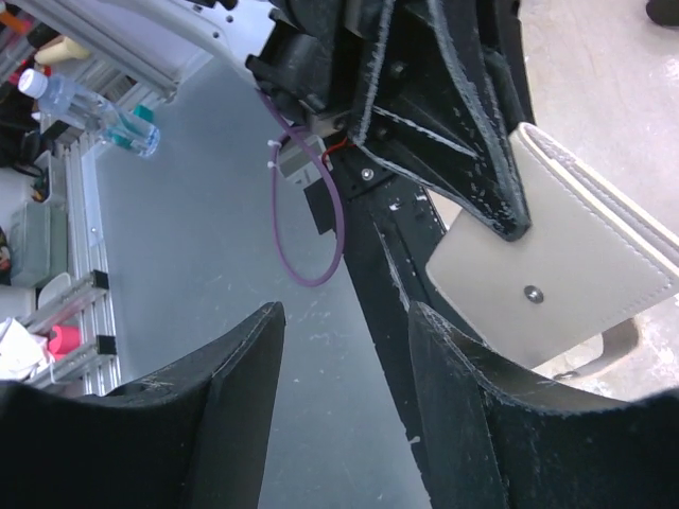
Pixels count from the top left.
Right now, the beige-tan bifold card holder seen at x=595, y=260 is 9.0 centimeters from the gripper tips.
